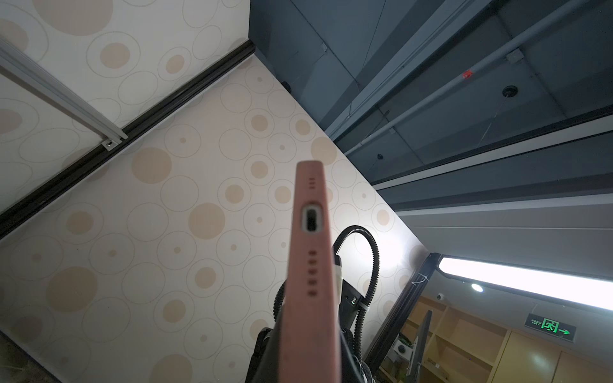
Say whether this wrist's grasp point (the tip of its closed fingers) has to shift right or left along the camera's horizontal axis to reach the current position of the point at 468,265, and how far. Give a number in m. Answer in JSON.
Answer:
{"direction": "right", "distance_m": 0.537}

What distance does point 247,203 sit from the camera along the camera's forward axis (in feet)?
2.317

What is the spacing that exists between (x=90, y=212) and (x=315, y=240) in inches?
30.72

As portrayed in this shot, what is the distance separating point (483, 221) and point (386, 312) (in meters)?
1.876

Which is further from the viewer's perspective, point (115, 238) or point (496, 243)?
point (496, 243)

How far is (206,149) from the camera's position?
69.5 centimetres

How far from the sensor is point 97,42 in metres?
0.409

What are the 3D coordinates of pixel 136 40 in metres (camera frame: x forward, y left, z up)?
(0.464, 0.363, 0.307)

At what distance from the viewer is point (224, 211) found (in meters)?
0.683

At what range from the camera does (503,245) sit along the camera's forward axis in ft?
6.618

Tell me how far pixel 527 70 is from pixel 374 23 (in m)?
1.453

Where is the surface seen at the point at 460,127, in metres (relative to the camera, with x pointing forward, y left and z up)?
(2.508, -1.833, 0.700)

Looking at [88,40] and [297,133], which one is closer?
[88,40]

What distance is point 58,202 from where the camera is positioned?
1.870 feet

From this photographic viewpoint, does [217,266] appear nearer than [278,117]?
Yes

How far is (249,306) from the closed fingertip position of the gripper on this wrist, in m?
0.658

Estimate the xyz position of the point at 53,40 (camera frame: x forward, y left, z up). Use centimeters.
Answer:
(35.8, 41.9, 23.7)

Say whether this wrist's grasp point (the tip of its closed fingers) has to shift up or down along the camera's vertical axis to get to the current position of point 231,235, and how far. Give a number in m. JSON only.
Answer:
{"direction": "down", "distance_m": 0.081}

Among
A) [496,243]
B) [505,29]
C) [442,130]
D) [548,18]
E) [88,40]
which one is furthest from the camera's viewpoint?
[442,130]

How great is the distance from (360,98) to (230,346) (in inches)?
105.68

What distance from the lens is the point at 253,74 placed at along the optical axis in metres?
0.779

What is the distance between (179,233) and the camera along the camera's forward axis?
2.097 ft

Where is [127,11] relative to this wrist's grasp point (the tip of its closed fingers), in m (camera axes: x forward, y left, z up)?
(0.317, 0.340, 0.375)

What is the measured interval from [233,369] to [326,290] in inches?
29.83

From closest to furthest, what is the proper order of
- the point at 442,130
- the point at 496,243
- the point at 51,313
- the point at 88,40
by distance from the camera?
the point at 88,40 < the point at 51,313 < the point at 496,243 < the point at 442,130

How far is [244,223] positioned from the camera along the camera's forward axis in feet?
2.279

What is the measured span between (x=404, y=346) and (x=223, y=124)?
3.094ft
